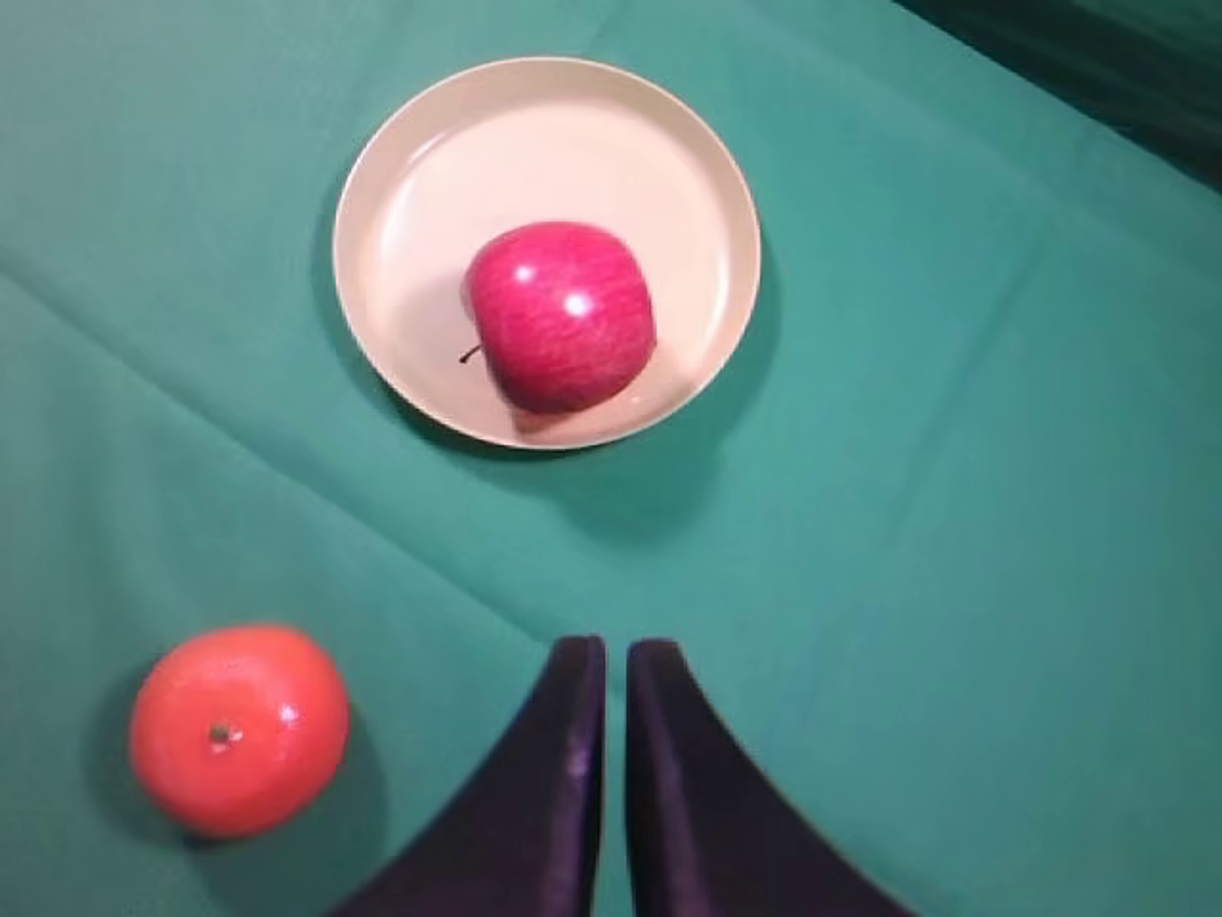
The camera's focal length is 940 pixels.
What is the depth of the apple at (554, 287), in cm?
36.2
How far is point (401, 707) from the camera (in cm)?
33.8
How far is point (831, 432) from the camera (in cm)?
37.7
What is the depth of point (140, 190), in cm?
39.6
